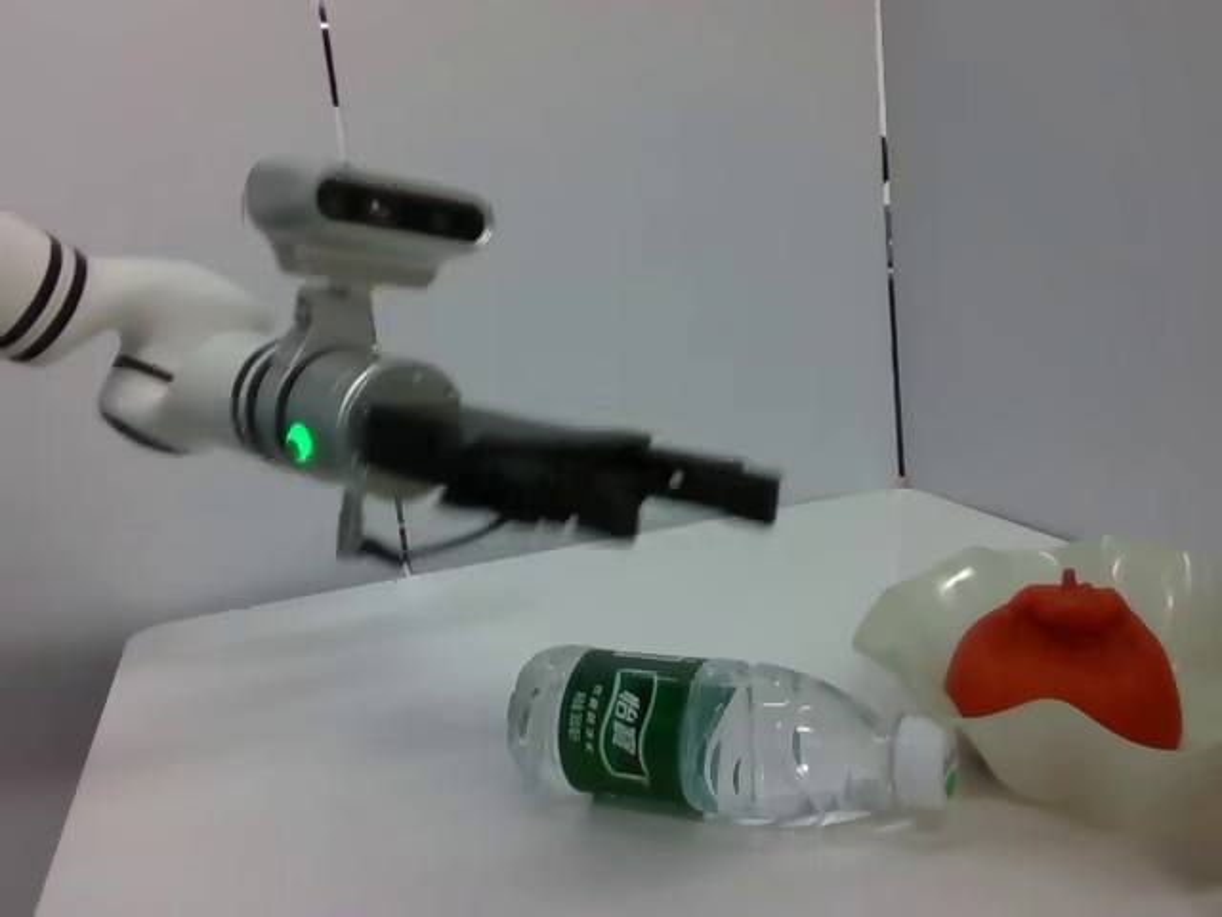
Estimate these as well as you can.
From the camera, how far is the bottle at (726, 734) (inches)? 17.5 inches.
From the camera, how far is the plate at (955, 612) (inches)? 21.7 inches.
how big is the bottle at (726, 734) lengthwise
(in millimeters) 184 millimeters.
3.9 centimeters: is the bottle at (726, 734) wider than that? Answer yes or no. Yes.
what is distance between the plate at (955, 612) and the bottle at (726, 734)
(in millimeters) 162 millimeters.
